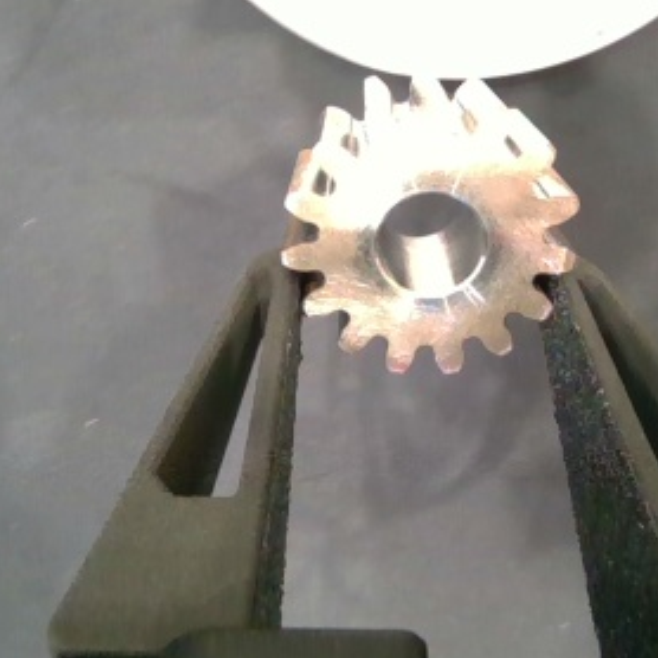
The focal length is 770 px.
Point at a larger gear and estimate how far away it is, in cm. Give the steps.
Pixel: (372, 190)
Edges: (426, 343), (436, 80)
Size in the image = sqrt((436 - 426)^2 + (343 - 80)^2) = 263 px
True size: about 3.8 cm
Distance = focal length * true size / size in the image = 770 * 3.8 / 263 = 11.1 cm
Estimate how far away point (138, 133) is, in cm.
17.9
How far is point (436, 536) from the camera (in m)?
0.236
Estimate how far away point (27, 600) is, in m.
0.235
